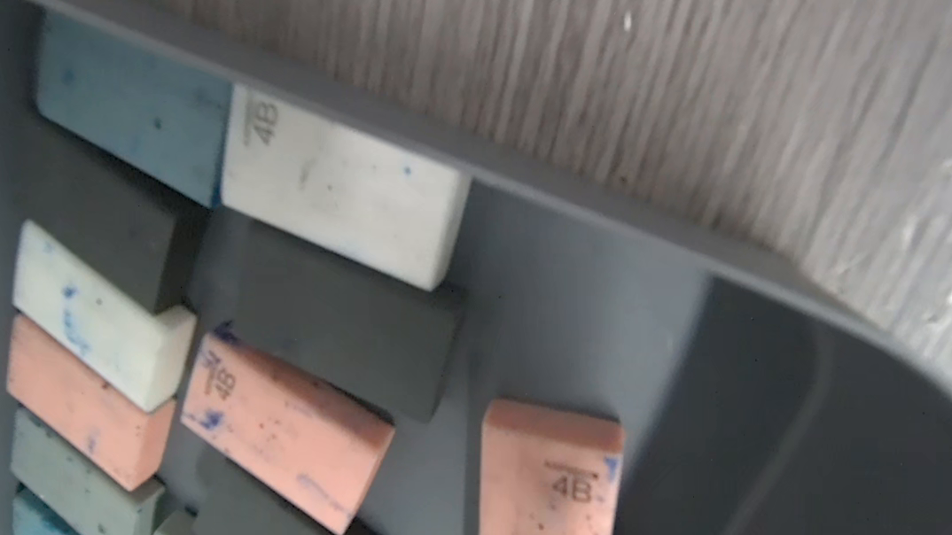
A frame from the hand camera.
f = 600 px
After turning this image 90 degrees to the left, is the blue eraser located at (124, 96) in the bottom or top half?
bottom

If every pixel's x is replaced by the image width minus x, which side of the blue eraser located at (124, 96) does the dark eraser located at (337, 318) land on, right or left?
left

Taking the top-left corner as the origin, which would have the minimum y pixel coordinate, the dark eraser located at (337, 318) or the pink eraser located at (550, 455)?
the dark eraser

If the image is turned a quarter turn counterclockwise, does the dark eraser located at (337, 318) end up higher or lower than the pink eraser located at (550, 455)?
lower

